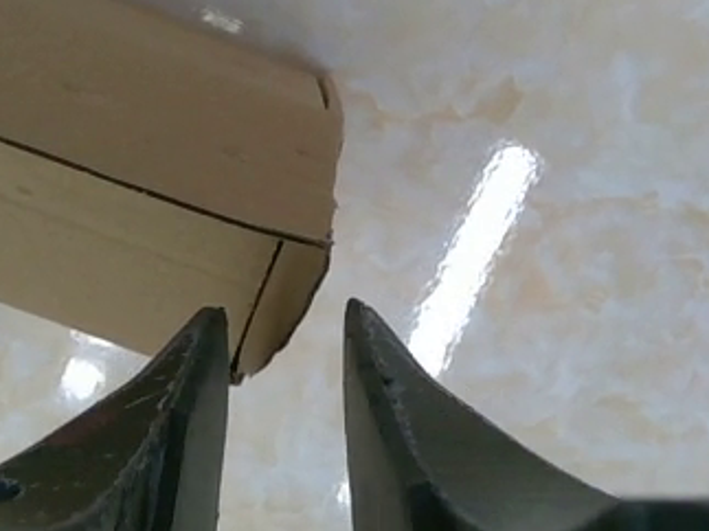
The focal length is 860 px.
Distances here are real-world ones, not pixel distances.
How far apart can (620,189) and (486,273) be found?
2.67 inches

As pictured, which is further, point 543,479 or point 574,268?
point 574,268

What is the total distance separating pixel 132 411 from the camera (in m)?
0.097

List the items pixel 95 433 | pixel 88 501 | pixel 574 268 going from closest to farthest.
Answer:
pixel 88 501, pixel 95 433, pixel 574 268

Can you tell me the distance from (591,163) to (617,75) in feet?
0.126

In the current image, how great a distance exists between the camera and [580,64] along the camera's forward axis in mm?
361

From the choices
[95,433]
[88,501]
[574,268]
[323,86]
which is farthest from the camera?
[574,268]

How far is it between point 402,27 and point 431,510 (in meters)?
0.307

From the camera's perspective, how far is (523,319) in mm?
389

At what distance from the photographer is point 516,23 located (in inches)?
13.99

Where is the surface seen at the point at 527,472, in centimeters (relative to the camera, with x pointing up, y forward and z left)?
(-1.9, 8.2, -1.6)

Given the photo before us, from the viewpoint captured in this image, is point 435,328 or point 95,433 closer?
point 95,433

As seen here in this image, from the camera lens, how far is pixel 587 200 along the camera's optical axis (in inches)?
14.83

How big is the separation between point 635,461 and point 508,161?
0.506 ft

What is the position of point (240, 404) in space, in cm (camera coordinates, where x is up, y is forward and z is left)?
(-6.2, 39.2, 5.2)

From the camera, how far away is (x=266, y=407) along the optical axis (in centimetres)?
39.2

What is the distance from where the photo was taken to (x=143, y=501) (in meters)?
0.071

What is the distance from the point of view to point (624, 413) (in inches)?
15.88

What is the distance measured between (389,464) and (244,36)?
0.293 metres

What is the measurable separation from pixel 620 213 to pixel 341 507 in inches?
7.23

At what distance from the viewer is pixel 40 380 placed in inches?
15.09

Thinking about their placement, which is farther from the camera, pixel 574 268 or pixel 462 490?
pixel 574 268

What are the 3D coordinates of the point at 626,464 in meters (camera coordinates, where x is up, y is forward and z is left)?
(-0.091, 0.410, -0.125)
